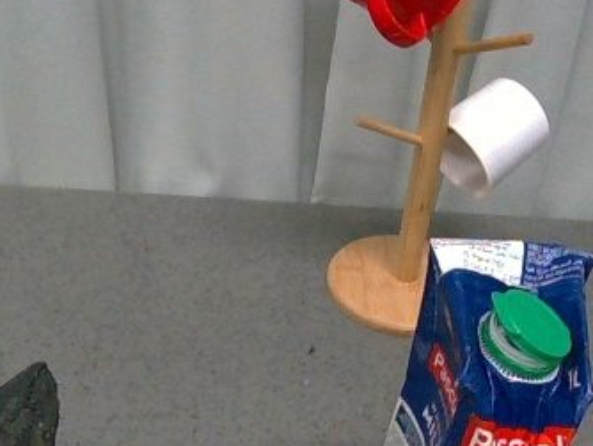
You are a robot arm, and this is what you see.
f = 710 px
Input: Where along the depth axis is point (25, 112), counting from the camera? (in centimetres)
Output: about 66.6 centimetres
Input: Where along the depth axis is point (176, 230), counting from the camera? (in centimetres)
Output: about 65.1 centimetres
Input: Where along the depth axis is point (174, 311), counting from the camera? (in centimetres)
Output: about 54.7 centimetres
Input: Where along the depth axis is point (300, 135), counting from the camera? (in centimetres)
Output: about 68.0 centimetres
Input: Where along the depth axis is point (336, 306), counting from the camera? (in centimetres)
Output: about 56.7 centimetres
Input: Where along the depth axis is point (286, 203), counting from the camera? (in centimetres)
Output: about 70.6 centimetres
